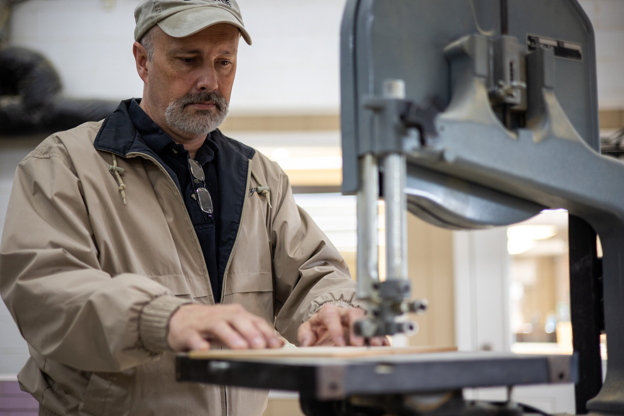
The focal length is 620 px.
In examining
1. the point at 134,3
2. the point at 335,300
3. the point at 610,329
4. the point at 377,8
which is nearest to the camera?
the point at 377,8

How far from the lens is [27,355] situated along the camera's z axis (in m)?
3.62

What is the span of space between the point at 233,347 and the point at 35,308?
1.40 ft

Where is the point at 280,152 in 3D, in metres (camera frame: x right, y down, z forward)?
(-0.20, -0.36, 3.92)

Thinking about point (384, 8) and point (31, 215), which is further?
point (31, 215)

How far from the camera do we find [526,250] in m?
11.2

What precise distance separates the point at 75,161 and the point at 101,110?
234cm

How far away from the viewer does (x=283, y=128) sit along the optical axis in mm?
3763

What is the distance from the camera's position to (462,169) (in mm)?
946

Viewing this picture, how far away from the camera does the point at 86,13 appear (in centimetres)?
375

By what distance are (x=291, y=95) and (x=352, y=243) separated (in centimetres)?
134

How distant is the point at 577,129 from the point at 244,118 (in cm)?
279

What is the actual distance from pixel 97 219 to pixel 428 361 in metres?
0.82

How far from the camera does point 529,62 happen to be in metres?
1.06

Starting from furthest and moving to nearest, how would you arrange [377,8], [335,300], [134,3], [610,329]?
[134,3] > [335,300] > [610,329] > [377,8]

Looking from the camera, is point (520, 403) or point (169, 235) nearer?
point (520, 403)

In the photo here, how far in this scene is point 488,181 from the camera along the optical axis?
3.26 feet

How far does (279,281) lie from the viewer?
63.7 inches

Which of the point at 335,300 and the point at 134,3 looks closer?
the point at 335,300

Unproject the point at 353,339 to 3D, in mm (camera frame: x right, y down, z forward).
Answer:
(78, 246, 1157)

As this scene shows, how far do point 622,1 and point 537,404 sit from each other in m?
2.49

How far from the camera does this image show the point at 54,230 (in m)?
1.18

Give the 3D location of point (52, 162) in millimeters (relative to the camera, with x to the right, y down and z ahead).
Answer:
(-559, -97, 1323)
